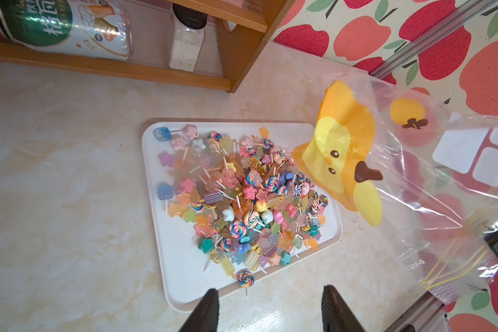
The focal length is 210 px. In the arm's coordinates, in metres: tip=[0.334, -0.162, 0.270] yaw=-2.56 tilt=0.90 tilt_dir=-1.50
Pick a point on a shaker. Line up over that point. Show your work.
Shaker: at (186, 40)
Where the gripper would land: (177, 261)
Gap right in the image ≈ -0.033 m, after correcting for the viewing angle (in raw pixels, the point is right of the landing spot)
Gap up in the image ≈ 0.281 m
Image right, in the arm's axes = (cos(yaw), sin(yaw)) = (cos(-2.56), sin(-2.56)) = (-0.836, -0.549)
Image up, in the arm's axes = (-sin(yaw), cos(yaw)) = (0.549, -0.836)
Move = gap right × image right + gap up × image up = -0.033 × (-0.836, -0.549) + 0.281 × (0.549, -0.836) = (0.182, -0.217) m
Target = tip + move = (0.334, -0.162) + (0.182, -0.217) = (0.516, -0.379) m
Distance to move = √(0.182² + (-0.217)²) = 0.283 m
Lined up to begin with (within 0.02 m)? 0.283 ≥ 0.02, so no
